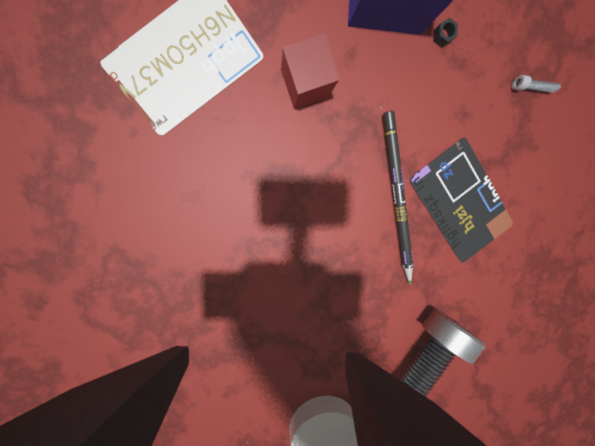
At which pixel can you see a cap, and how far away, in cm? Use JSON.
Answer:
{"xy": [323, 424], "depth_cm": 18.1}

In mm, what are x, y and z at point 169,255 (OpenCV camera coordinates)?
(-91, 23, 164)

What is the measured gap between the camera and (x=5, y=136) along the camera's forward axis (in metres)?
0.142

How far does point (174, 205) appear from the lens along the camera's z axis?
0.159 m

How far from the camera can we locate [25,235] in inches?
5.97

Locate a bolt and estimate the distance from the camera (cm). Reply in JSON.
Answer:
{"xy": [440, 354], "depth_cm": 17.3}

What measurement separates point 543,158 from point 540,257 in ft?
0.275

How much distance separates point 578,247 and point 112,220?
1.226ft

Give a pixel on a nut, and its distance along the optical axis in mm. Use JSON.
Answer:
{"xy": [450, 31], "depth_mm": 159}

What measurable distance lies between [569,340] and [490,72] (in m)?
0.251

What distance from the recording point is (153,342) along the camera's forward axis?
6.76 inches

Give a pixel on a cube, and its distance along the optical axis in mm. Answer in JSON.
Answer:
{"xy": [309, 71], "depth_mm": 132}

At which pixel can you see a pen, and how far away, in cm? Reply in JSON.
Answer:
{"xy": [398, 191], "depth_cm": 16.8}

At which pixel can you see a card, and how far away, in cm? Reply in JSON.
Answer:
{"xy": [182, 60], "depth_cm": 14.6}

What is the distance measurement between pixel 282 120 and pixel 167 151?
0.080 meters

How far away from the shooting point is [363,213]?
175mm

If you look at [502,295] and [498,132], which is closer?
[498,132]

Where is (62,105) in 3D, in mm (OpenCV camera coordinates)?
(-146, -73, 143)

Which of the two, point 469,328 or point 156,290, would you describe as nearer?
point 156,290

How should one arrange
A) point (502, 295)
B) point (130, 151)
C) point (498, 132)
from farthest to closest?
1. point (502, 295)
2. point (498, 132)
3. point (130, 151)

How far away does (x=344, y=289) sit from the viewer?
183 millimetres

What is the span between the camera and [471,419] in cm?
21.7

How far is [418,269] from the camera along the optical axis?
7.37 inches
